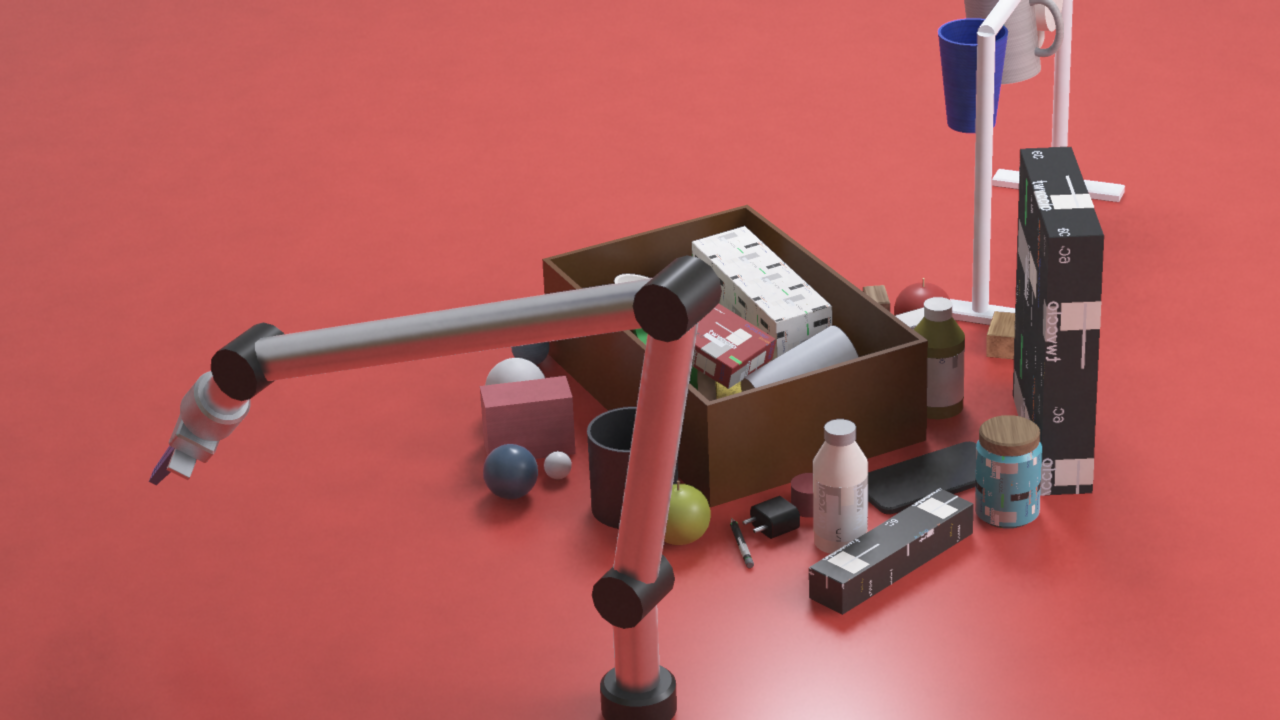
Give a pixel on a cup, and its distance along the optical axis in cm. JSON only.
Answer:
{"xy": [965, 71], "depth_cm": 309.9}

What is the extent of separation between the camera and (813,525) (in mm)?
2858

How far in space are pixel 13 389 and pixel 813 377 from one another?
92.0 centimetres

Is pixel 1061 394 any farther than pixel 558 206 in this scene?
No

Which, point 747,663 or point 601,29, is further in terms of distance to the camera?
point 601,29

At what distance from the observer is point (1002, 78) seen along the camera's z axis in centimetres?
323.9

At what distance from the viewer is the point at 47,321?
10.856 ft

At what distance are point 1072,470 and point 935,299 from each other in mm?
253

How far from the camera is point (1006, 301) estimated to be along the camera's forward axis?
326.2 centimetres

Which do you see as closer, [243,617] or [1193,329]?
[243,617]

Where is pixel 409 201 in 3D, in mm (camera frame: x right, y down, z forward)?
(-288, -198, 3555)

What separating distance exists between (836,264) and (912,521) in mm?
633

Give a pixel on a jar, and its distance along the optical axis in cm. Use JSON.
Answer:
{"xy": [1008, 472], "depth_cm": 280.1}

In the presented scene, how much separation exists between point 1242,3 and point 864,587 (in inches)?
63.49

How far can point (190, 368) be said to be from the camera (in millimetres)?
3196

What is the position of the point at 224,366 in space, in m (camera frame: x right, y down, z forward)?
(-0.378, 0.006, 2.586)

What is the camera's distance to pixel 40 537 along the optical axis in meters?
2.894

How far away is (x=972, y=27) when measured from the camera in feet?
10.323

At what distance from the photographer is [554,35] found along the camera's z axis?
401.3 centimetres
